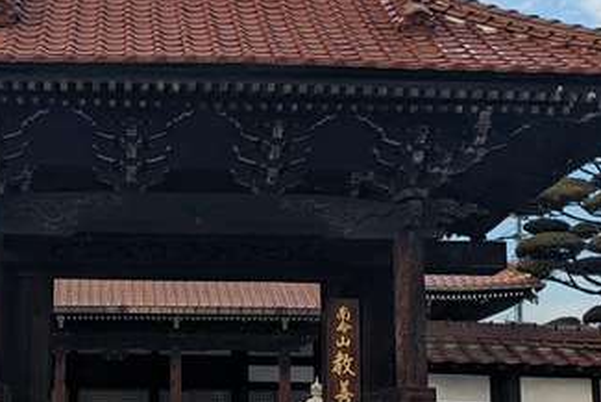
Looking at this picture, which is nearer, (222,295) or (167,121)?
(167,121)

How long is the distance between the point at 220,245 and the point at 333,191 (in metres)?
1.46

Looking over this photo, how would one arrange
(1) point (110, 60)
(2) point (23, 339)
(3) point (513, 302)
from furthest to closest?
(3) point (513, 302)
(2) point (23, 339)
(1) point (110, 60)

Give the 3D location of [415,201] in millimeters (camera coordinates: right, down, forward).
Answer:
(1199, -1, 12673)

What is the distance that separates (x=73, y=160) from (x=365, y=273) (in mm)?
3869

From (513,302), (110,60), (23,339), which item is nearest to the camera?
(110,60)

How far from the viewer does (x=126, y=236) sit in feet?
43.8

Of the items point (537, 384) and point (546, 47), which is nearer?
point (546, 47)

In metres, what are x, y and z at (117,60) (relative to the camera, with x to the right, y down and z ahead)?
(-1.68, -1.29, 10.85)

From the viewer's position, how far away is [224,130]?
12.4m

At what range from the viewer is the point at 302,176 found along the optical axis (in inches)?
520

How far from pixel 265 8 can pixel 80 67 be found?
10.2ft

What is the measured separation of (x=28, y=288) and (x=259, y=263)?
271 centimetres

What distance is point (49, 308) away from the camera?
13.6 metres

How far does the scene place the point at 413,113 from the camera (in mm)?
12104

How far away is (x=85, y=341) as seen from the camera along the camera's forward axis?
91.4 feet

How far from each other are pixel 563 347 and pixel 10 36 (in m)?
7.74

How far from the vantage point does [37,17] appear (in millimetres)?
12437

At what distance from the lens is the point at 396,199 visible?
1274 centimetres

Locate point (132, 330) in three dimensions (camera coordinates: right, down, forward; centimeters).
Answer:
(-399, 307, 2803)

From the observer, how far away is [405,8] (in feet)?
41.8

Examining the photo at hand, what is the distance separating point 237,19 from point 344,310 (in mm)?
3479

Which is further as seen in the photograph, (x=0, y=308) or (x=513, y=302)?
(x=513, y=302)
